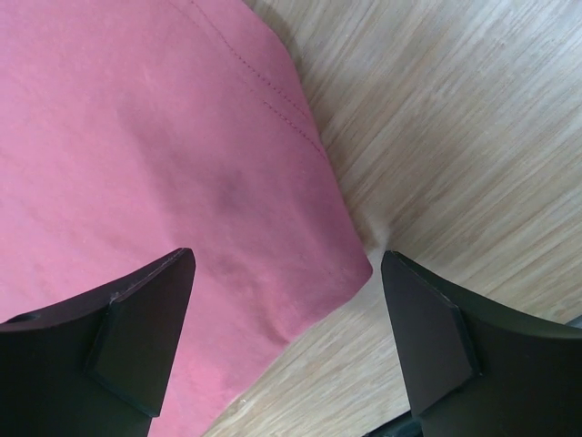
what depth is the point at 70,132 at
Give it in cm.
17.0 cm
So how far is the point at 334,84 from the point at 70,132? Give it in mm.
129 mm
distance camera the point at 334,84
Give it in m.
0.126 m
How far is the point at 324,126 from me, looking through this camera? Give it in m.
0.134 m
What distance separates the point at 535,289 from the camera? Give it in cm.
13.7 cm
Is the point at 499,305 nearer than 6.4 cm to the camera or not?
no
